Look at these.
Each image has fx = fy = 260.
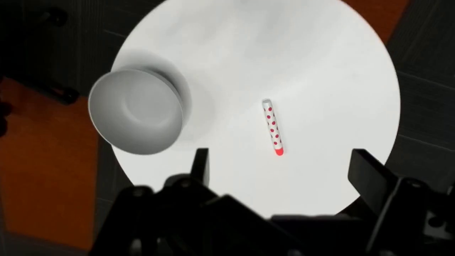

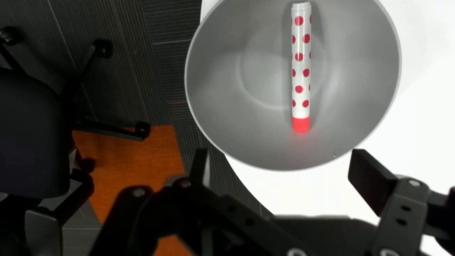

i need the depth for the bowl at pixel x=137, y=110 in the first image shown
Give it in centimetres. 53.8
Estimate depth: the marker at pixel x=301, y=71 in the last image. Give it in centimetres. 25.5
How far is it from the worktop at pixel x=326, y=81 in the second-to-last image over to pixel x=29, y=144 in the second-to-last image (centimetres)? 161.0
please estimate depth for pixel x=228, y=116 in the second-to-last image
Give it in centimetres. 53.9
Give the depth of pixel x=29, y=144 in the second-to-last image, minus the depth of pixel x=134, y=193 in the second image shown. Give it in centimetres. 133.7
